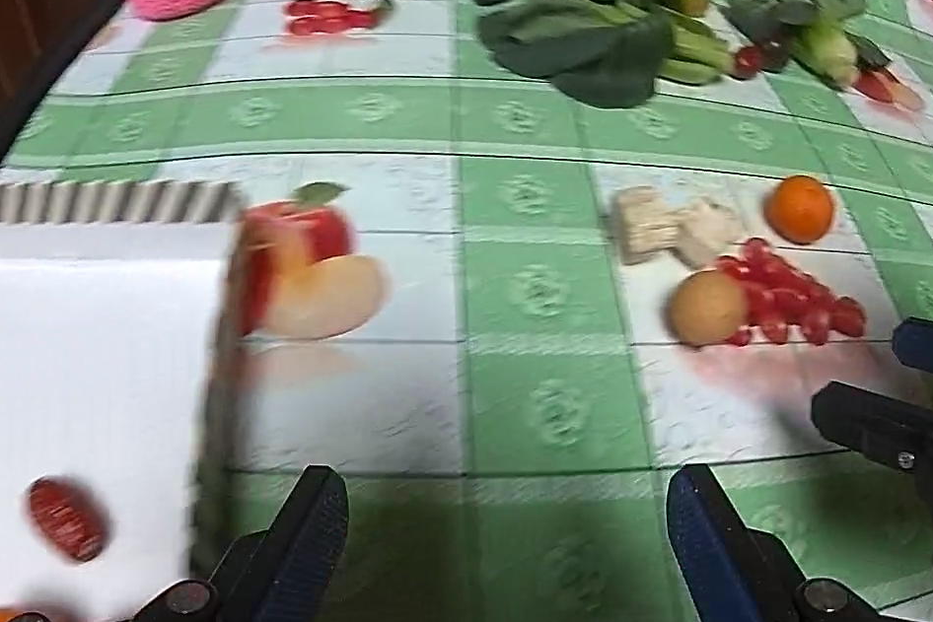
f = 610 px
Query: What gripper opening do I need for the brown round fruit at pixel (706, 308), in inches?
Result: I'd put it at 1.2 in.
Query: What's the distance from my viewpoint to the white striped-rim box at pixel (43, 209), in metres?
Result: 0.174 m.
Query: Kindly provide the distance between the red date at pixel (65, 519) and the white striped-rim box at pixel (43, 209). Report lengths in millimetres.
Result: Roughly 115 mm in a straight line.
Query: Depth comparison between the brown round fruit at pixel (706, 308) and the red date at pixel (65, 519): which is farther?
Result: I think the brown round fruit.
